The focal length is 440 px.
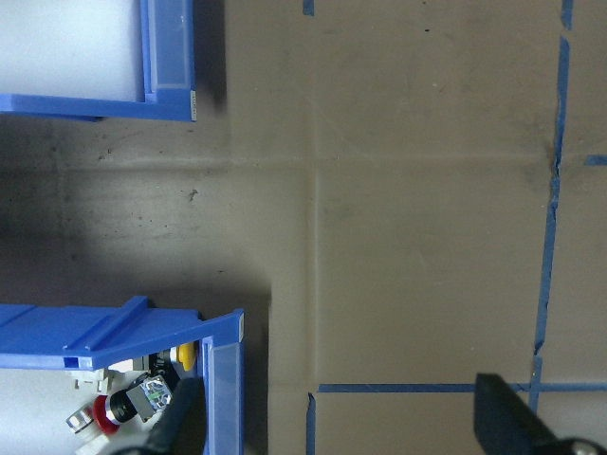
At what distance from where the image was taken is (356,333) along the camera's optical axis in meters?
0.456

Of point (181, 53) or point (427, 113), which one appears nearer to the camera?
point (181, 53)

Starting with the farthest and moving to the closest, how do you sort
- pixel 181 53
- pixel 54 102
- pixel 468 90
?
pixel 468 90 → pixel 181 53 → pixel 54 102

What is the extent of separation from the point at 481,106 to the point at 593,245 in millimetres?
181

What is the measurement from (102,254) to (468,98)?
1.279 feet

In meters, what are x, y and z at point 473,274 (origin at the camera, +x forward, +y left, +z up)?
(0.444, -0.168, -0.048)

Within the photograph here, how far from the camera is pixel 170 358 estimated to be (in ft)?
1.351

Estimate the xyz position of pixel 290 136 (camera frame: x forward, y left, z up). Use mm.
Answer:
(422, 16, 86)

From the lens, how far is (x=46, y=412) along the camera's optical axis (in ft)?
1.474

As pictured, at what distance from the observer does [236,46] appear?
408 millimetres

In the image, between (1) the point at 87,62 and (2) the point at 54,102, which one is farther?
(1) the point at 87,62

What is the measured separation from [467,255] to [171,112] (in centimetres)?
31.0

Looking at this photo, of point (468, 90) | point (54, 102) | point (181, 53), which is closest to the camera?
point (54, 102)

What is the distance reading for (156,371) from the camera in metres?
0.422

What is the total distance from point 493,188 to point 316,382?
26.9 cm

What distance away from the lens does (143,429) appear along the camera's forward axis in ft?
1.460

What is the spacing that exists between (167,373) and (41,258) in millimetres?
176

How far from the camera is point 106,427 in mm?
436

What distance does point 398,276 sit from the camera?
1.460 ft

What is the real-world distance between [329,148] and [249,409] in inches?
11.36

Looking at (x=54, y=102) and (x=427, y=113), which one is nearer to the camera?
(x=54, y=102)

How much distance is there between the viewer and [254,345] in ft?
1.506

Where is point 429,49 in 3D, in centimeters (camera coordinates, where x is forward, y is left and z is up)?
(40.7, -11.3, 16.5)
